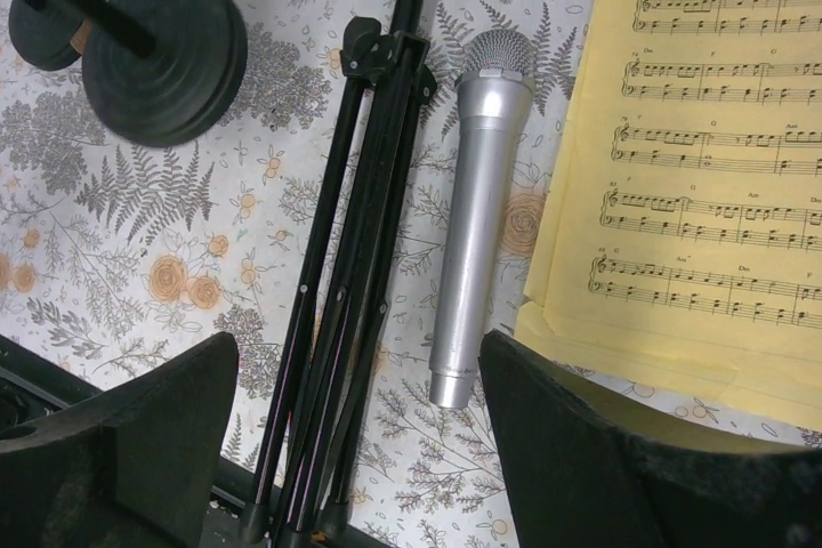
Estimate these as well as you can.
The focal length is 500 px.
> To get the silver microphone sliding toward the black disc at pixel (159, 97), which side of it do I hit, left or right, camera view?
right
> Would sliding the yellow sheet music leftward in the image start closing the horizontal gap to the black disc?
yes
> A bar sliding in from the right side of the image would reach which one last, the silver microphone or the yellow sheet music?
the silver microphone
